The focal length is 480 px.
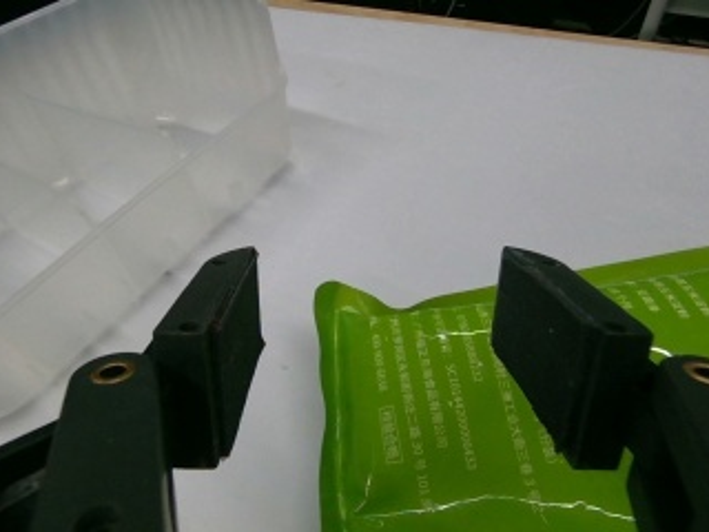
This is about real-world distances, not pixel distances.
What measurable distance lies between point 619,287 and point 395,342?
0.258 feet

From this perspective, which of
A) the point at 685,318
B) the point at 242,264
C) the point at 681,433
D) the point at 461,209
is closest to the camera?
the point at 681,433

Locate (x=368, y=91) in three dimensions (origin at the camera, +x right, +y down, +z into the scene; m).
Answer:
(0.010, -0.124, 0.344)

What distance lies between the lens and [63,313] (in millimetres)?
185

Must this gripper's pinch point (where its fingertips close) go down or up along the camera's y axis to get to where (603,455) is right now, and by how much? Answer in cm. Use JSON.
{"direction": "down", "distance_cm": 2.2}

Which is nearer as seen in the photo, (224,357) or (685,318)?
(224,357)

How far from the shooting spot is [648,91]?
31.4 cm

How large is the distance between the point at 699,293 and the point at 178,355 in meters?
0.164

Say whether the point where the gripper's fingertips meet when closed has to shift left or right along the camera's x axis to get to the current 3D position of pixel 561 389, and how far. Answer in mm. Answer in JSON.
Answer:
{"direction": "right", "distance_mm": 30}

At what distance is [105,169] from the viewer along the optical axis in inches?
10.90

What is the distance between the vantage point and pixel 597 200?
0.819 feet

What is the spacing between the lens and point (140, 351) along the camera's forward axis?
206mm

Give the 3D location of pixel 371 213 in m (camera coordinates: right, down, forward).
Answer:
(0.008, -0.028, 0.256)

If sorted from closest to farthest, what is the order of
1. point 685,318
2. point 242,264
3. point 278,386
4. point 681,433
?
point 681,433 → point 242,264 → point 685,318 → point 278,386

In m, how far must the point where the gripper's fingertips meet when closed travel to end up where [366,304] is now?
0.069

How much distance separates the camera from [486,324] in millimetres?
168

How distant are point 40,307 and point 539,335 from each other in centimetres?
17.4

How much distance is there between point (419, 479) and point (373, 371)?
3.7 cm

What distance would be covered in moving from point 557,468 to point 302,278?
13.4cm

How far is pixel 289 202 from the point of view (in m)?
0.268

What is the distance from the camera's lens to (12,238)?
27.0 centimetres

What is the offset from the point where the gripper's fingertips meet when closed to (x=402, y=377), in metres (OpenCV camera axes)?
(0.011, 0.028, 0.045)

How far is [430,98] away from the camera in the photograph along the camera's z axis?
33.0 centimetres

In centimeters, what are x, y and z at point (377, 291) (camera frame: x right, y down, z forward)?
(1.0, 1.2, 22.1)

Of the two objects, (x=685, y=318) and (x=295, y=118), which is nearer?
(x=685, y=318)

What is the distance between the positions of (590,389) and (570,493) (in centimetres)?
7.5

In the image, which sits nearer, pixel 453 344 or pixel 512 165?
pixel 453 344
